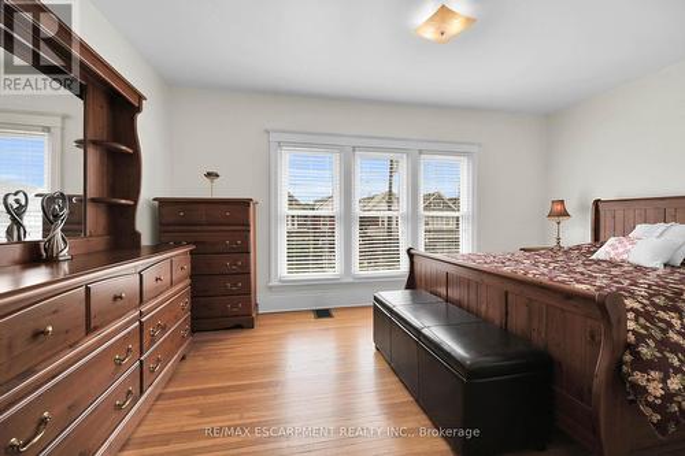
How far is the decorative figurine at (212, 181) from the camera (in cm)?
326.0
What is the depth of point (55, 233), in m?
1.631
